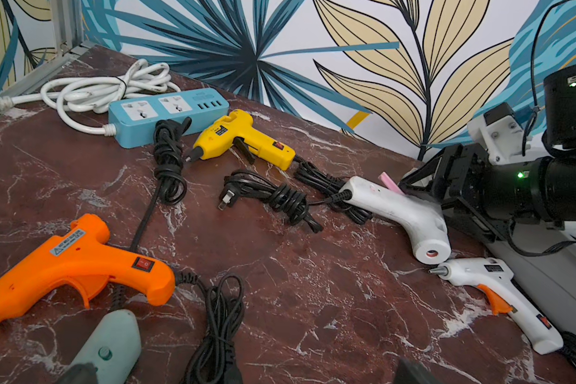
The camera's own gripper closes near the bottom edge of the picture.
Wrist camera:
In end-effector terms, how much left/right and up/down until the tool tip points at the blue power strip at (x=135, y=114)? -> 13.1 centimetres to the left, 0.1 centimetres up
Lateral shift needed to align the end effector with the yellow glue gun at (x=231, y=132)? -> 1.7 centimetres to the left
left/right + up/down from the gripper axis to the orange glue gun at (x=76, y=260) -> 13.1 centimetres to the left, 6.3 centimetres down
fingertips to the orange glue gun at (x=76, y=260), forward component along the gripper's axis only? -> 13.5 centimetres
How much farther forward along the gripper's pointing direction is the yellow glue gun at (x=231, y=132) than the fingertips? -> 34.4 centimetres
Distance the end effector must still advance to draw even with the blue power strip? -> 31.5 centimetres
